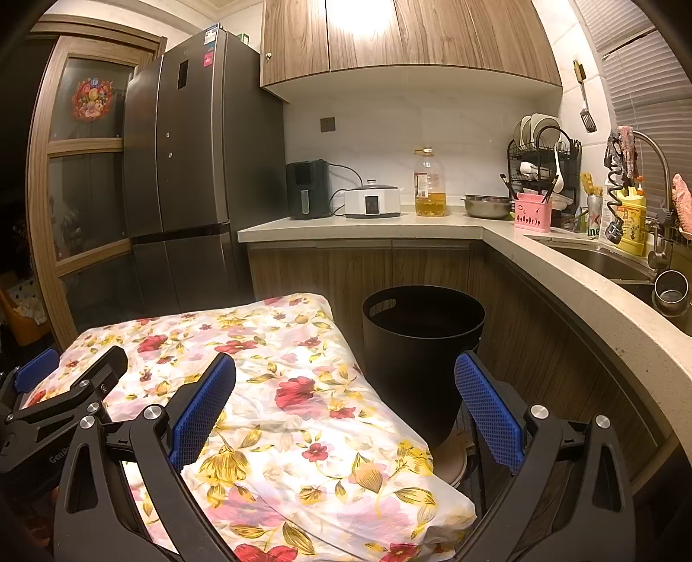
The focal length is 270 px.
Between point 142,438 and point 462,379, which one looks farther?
point 462,379

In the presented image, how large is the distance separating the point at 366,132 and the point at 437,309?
3.922 feet

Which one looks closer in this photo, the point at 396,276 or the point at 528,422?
the point at 528,422

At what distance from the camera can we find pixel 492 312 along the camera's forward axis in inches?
31.33

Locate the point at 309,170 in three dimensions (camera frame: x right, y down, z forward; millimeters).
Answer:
(-177, -566, 1256)

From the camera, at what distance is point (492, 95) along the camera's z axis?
106.8 cm

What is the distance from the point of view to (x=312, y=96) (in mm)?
1269

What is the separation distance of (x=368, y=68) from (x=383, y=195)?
62.6 cm

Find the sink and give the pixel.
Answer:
(605,259)

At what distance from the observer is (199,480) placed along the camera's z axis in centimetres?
21.3

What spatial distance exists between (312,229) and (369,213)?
300mm

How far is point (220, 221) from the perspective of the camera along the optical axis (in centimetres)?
95.6

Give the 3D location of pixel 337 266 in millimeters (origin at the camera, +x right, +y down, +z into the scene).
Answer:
(-24, -66, 1035)

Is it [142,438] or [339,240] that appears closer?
[142,438]

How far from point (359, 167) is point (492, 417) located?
1496 millimetres

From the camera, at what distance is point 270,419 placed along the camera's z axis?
0.312m

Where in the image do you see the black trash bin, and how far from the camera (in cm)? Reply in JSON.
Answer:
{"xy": [421, 346], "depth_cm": 35.8}

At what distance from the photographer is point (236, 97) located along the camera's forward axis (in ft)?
2.960

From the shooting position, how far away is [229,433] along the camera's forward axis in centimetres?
28.5
